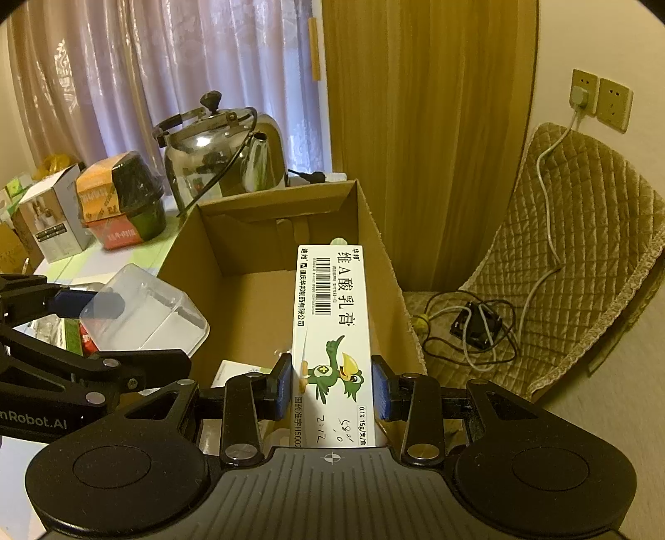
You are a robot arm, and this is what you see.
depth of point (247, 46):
40.6 in
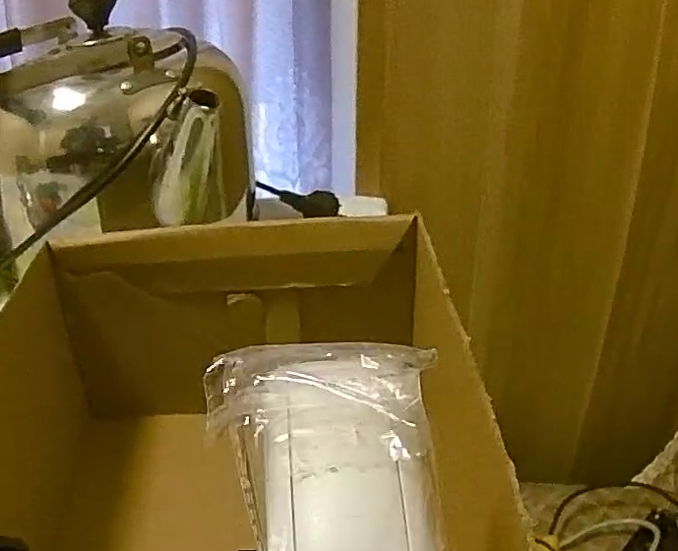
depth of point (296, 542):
5.5 in
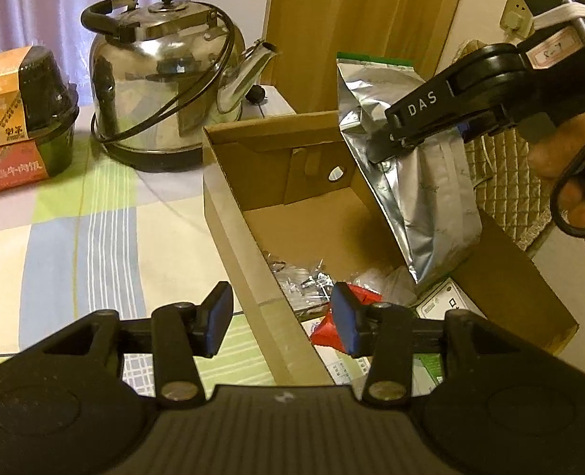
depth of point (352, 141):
9.9 in
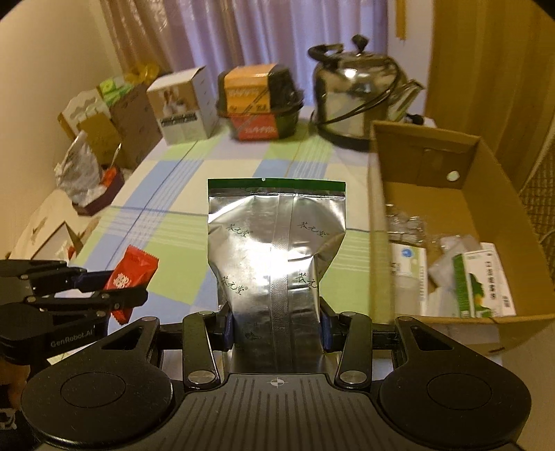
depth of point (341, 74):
16.8 in
